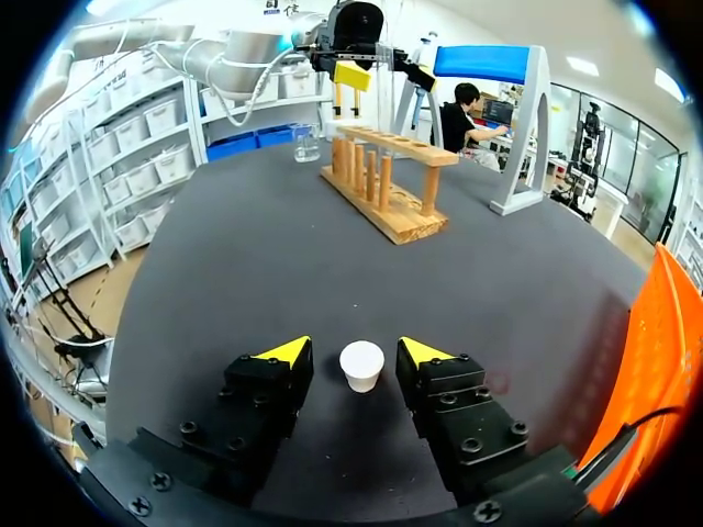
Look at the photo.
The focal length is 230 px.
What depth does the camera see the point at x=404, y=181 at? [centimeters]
Its depth is about 36.2 cm.
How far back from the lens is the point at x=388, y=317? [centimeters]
Depth: 15.6 cm.
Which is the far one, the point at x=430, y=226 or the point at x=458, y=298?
Looks like the point at x=430, y=226.
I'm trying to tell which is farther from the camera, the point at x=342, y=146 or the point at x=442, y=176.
The point at x=442, y=176 lies farther out.
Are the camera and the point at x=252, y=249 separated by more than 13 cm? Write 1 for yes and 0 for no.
1
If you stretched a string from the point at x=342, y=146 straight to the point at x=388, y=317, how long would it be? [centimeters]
Best guess: 24.9 cm.
